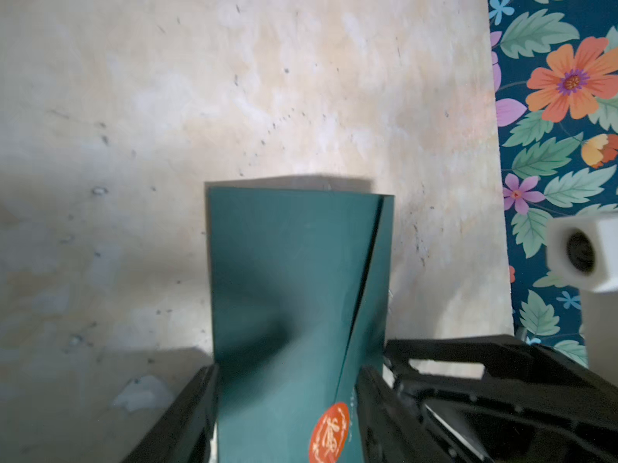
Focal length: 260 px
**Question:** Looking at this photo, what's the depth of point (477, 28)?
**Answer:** About 315 mm

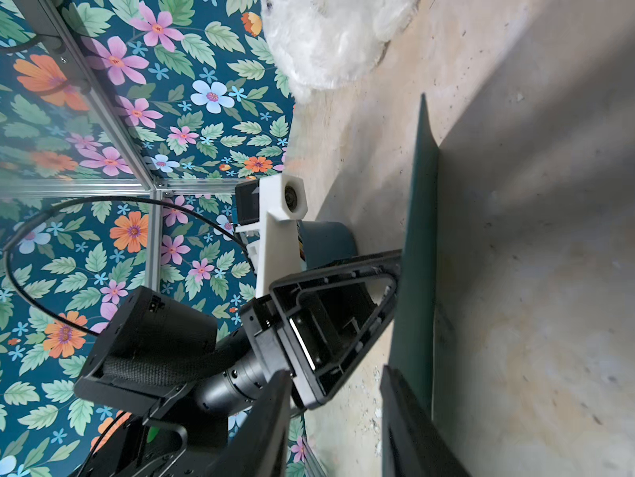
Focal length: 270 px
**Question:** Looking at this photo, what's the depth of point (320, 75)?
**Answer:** About 218 mm

